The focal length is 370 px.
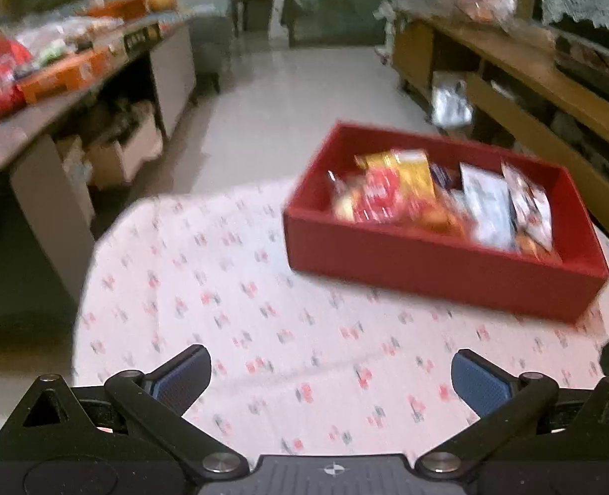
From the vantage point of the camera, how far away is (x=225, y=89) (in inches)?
66.94

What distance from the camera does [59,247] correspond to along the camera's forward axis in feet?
1.423

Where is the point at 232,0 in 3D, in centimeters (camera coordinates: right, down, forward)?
(-74.2, -238.3, 296.6)

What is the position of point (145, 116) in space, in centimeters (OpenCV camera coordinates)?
(-42.4, -34.8, 87.4)

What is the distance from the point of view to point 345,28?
7.988 feet

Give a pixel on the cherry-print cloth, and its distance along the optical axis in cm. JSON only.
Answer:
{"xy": [260, 320], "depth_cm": 30.9}

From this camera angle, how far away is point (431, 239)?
27.4 cm

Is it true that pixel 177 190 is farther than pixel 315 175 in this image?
Yes

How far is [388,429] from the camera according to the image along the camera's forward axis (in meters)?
0.235

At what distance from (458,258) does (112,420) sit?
263mm

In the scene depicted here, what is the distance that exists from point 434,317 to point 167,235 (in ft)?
0.937

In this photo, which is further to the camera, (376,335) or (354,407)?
(376,335)

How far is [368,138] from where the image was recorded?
1.418ft

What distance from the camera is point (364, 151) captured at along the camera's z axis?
0.444 meters

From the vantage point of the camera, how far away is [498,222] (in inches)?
12.98

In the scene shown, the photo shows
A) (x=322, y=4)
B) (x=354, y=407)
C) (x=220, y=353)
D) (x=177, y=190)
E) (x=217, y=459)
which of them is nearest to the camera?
(x=217, y=459)

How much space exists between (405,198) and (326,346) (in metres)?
0.143

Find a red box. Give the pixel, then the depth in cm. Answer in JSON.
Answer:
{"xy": [440, 275], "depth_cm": 29.4}

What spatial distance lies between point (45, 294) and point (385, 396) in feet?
1.626
